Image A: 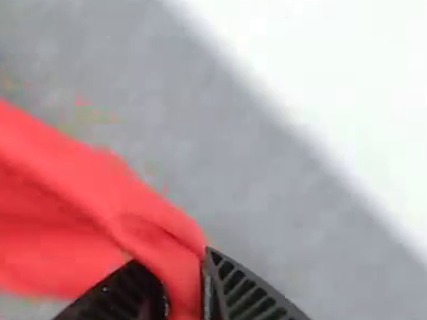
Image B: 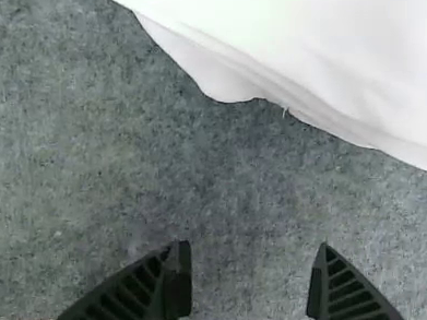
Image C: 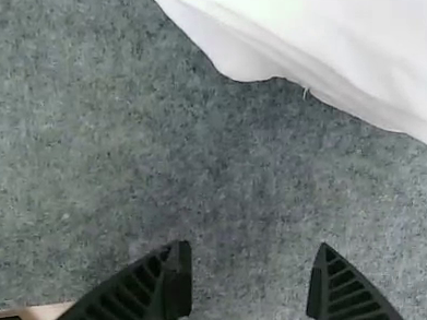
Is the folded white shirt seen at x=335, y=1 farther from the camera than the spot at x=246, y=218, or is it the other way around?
The spot at x=246, y=218
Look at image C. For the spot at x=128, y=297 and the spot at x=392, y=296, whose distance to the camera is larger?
The spot at x=392, y=296
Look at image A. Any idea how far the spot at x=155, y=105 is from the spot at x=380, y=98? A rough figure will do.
22 cm
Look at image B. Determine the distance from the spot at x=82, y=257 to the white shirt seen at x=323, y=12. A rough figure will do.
15 cm
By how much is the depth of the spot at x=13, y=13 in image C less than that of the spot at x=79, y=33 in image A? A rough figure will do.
21 cm
